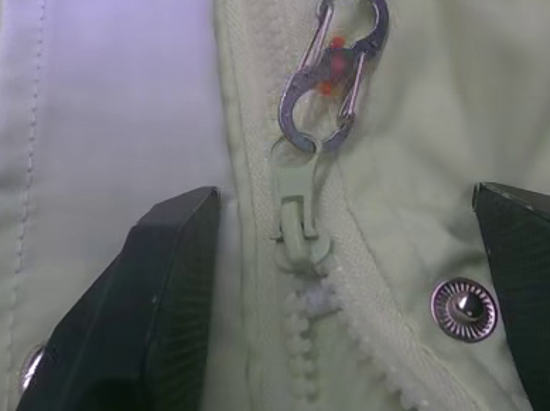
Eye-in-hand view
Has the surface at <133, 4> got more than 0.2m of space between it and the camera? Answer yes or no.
No
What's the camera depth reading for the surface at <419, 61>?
I'd say 0.111m.
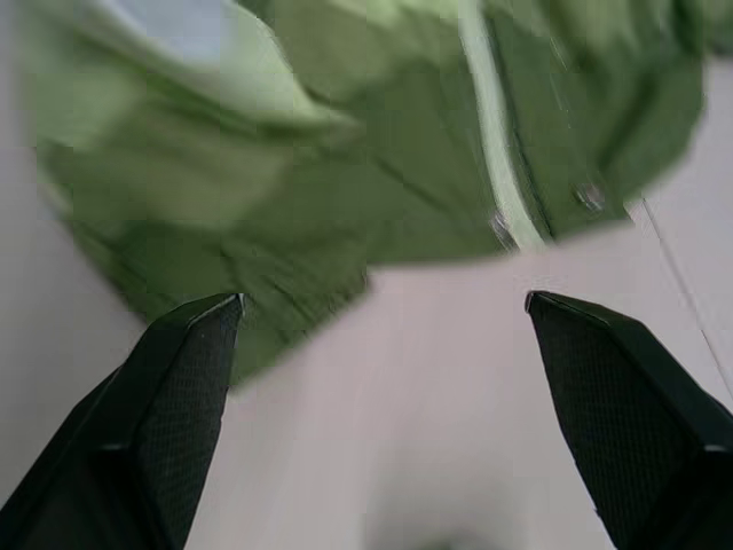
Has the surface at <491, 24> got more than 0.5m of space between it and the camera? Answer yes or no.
No
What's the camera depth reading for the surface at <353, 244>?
I'd say 0.203m.
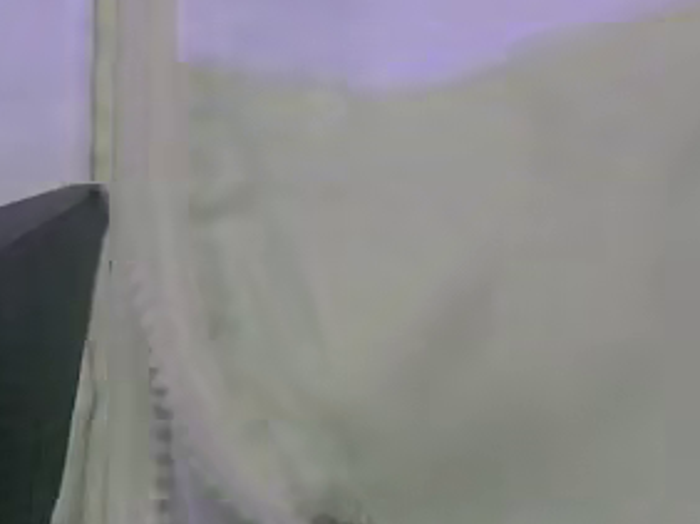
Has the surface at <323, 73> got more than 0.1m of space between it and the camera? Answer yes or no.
Yes
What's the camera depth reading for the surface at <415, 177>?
I'd say 0.163m.
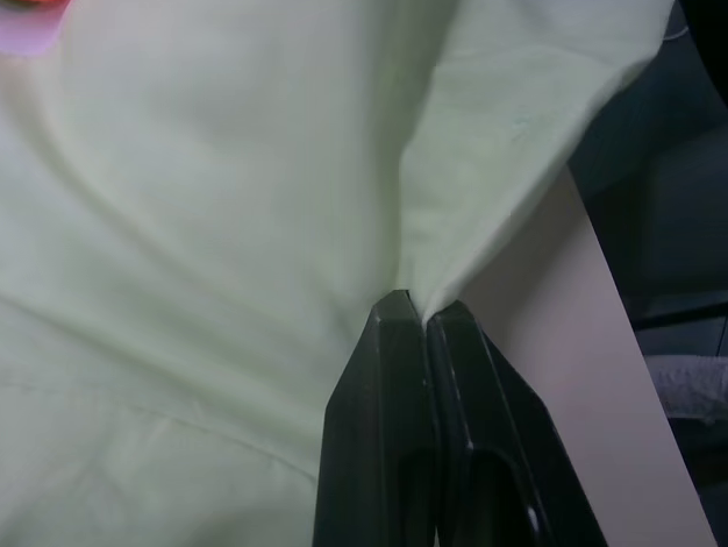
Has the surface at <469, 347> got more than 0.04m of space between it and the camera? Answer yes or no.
Yes
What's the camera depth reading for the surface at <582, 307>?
I'd say 0.111m.
